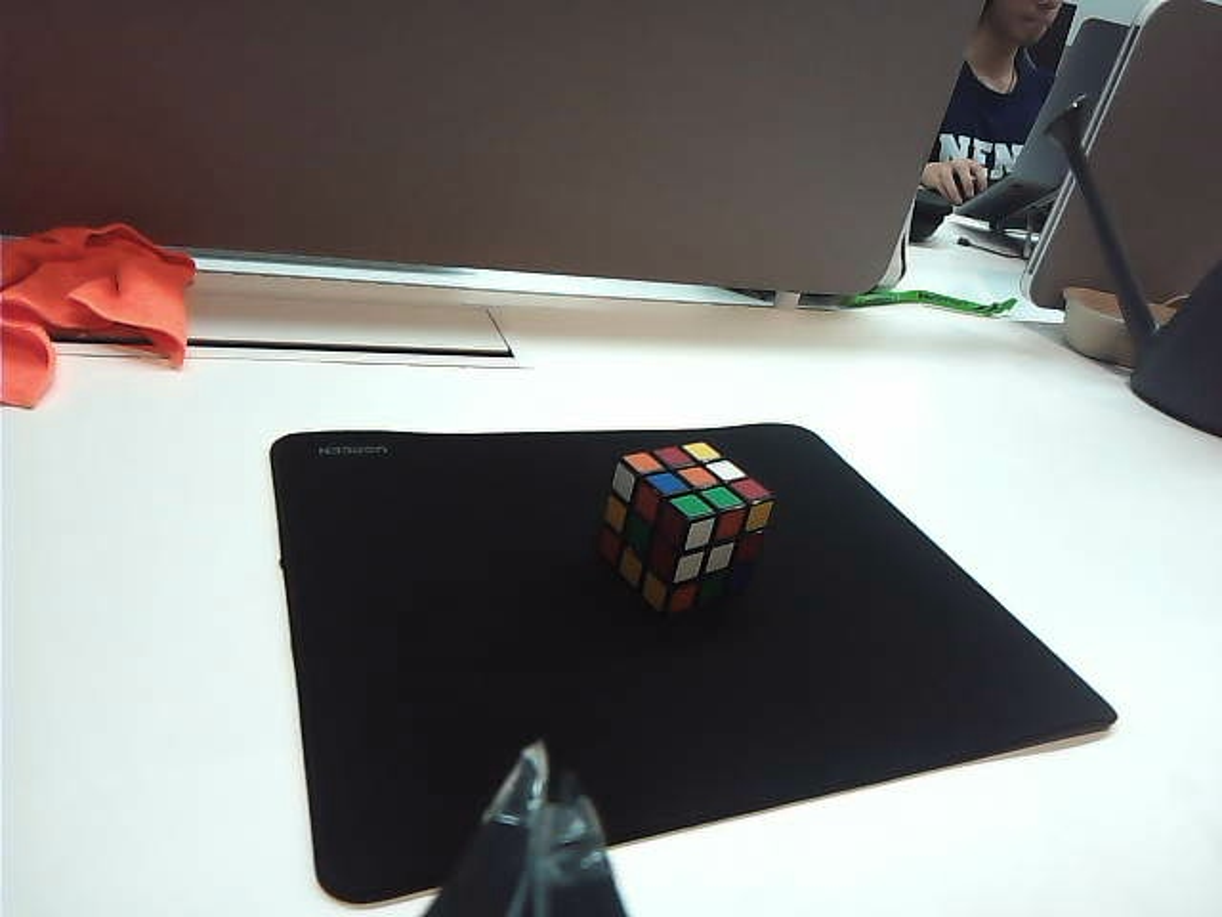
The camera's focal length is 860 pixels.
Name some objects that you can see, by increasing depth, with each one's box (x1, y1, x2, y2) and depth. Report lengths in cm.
- black mouse pad: [271, 426, 1115, 902]; 38.7 cm
- rubik's cube: [600, 443, 775, 613]; 39.0 cm
- orange cloth: [0, 224, 195, 407]; 56.7 cm
- gray laptop: [0, 0, 980, 292]; 76.5 cm
- black desk lamp: [1046, 96, 1222, 436]; 81.6 cm
- gray laptop: [1023, 0, 1222, 308]; 89.7 cm
- gray laptop: [957, 19, 1130, 227]; 94.6 cm

